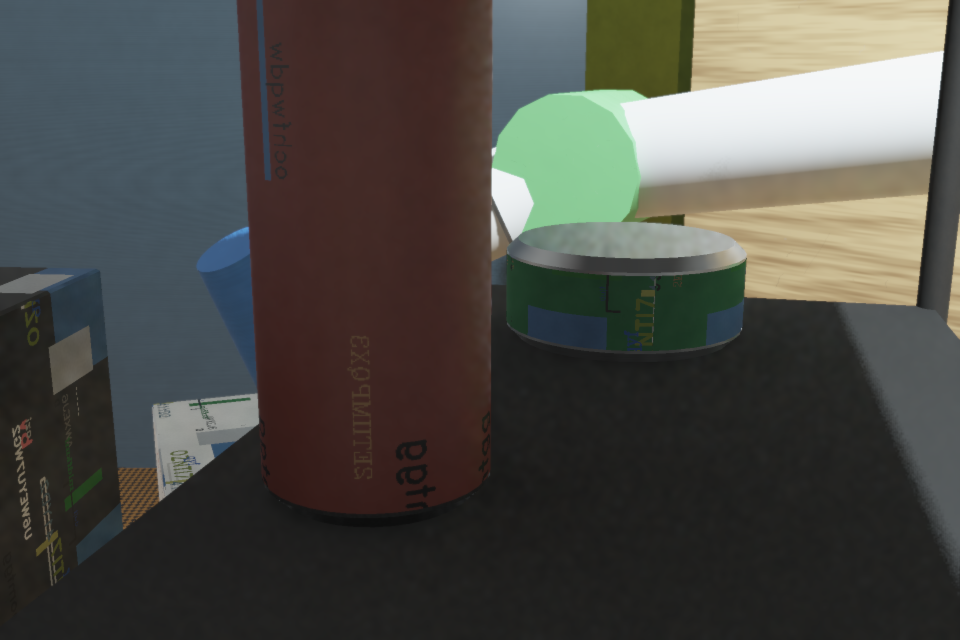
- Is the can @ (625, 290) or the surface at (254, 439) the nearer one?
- The surface at (254, 439).
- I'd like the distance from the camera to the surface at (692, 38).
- 230.4 cm.
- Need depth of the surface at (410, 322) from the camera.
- 21.0 cm.
